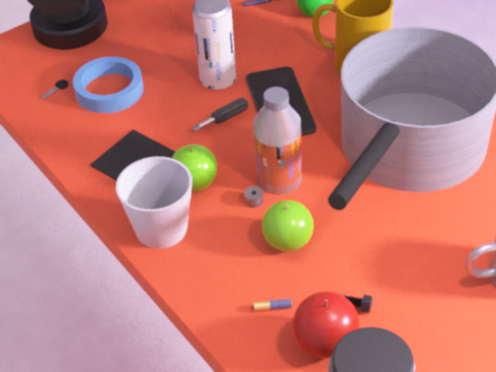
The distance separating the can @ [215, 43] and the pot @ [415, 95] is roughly 1 foot.
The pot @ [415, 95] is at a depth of 5 feet.
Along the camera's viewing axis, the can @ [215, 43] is 4 feet out.
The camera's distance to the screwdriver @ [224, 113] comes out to 4 feet.
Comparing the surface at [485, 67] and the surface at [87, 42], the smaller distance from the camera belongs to the surface at [485, 67].
